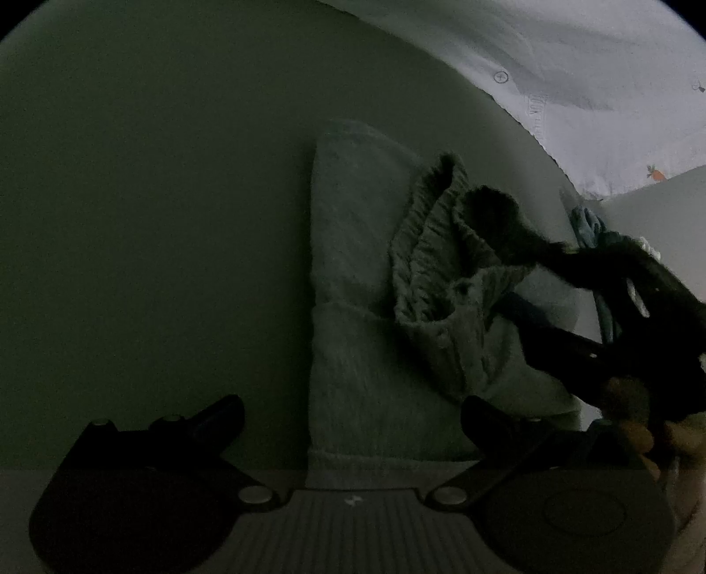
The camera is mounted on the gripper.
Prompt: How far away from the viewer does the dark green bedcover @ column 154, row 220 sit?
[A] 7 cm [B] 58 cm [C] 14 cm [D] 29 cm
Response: [C]

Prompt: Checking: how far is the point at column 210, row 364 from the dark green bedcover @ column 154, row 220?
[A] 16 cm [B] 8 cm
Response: [B]

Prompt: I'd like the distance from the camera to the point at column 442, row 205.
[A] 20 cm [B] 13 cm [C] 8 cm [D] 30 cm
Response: [A]

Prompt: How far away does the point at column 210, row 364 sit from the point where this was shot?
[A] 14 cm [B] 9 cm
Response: [A]

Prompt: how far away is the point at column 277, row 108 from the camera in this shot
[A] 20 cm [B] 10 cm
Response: [A]

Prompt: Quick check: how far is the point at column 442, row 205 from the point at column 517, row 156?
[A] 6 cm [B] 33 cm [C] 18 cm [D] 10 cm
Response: [B]

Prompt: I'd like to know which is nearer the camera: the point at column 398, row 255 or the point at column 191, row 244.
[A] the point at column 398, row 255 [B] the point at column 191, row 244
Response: [B]

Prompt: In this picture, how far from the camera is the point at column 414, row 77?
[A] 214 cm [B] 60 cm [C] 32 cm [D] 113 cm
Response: [C]

